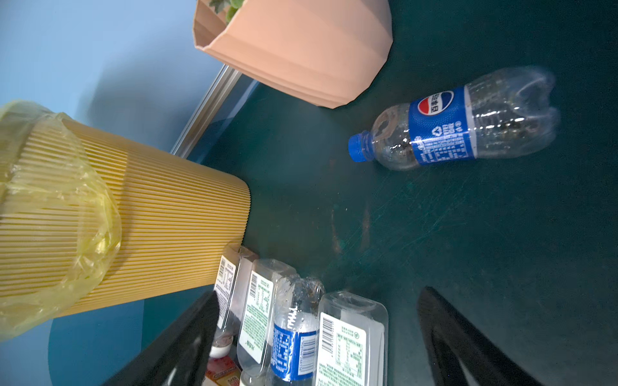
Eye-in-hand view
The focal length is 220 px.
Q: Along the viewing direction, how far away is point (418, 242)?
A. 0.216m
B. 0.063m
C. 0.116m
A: A
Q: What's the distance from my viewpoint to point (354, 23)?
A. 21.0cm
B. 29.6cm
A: A
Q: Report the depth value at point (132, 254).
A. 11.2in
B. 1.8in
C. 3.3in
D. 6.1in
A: A
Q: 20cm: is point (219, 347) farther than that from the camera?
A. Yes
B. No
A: A
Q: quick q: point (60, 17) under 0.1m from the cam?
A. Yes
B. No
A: B
